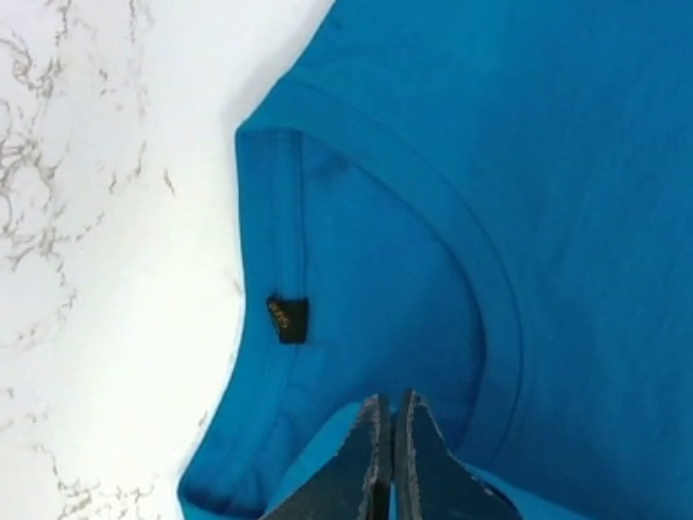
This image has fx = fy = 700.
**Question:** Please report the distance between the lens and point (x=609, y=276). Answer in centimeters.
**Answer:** 25.8 centimeters.

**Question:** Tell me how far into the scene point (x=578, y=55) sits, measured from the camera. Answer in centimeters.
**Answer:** 25.5 centimeters.

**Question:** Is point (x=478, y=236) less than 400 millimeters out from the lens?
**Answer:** Yes.

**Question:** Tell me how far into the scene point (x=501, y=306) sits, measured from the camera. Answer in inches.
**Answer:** 10.2 inches.

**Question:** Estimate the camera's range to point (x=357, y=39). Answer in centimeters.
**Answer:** 25.7 centimeters.

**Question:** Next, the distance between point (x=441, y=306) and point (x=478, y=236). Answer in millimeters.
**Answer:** 30 millimeters.

